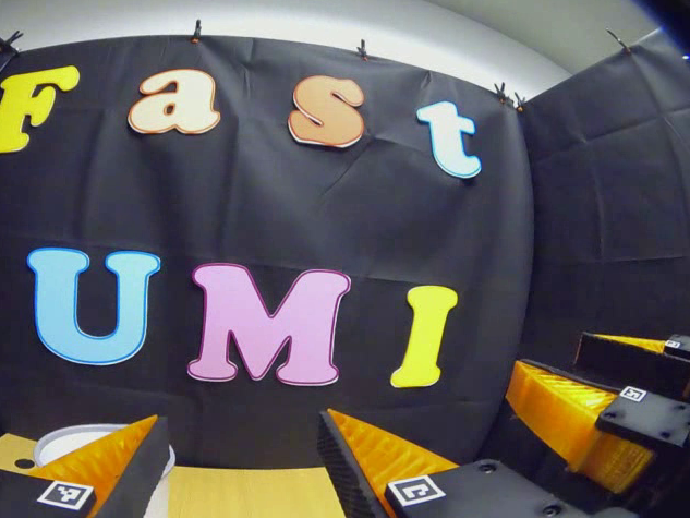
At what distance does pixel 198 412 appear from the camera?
0.491 metres

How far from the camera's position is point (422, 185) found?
2.038 ft

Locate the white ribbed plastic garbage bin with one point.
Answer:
(153,516)

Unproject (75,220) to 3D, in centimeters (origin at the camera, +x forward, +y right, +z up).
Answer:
(43.4, -43.0, 7.7)

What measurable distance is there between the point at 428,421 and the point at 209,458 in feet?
1.415

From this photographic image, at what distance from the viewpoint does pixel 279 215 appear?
21.23 inches

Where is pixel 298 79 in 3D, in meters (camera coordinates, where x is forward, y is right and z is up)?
(0.563, -0.061, 0.380)

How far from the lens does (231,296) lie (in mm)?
514

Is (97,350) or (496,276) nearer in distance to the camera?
(97,350)

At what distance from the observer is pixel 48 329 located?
1.349 feet

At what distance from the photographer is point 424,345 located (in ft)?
2.027

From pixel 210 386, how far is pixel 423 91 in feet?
2.518

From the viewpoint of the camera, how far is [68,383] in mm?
418

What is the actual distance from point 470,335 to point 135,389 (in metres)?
0.629

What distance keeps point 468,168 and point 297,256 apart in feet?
1.341

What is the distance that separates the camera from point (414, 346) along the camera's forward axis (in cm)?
61.1
